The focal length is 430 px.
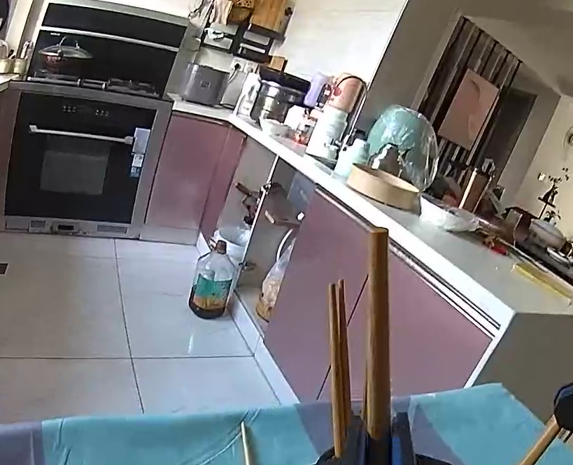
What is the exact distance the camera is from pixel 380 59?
1664mm

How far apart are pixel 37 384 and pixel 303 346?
0.892m

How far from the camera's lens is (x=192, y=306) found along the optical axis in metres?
1.800

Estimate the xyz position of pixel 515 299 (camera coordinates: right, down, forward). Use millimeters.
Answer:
(442, 120, 745)

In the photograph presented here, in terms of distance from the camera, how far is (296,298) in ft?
4.512

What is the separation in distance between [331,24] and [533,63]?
2.571 meters

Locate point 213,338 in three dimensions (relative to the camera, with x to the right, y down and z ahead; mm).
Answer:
(-301, 411, 1672)

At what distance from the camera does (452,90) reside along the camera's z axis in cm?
332.9

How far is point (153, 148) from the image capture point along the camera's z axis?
211.5cm

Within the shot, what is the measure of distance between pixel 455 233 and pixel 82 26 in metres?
2.191

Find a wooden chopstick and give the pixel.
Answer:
(378, 320)

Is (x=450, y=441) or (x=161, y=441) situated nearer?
(x=161, y=441)

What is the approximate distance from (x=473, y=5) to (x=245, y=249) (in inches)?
102.58

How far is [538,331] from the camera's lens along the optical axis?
735mm

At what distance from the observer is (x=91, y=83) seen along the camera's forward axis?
6.355 ft

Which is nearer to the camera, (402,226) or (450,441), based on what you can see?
(450,441)

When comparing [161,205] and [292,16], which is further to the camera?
[292,16]

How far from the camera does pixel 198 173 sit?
2.273 metres
